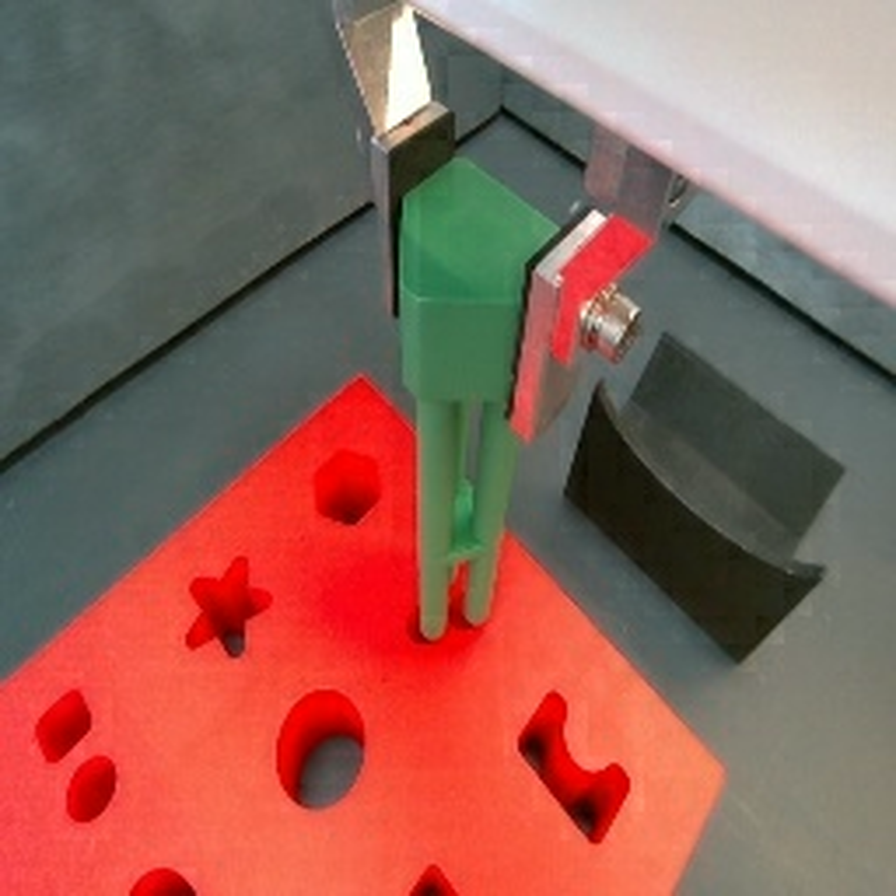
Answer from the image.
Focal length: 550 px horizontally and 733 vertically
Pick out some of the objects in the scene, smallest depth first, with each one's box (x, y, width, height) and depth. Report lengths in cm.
1. red board with holes: [0, 382, 721, 514], 22.5 cm
2. black curved block: [567, 336, 277, 322], 33.7 cm

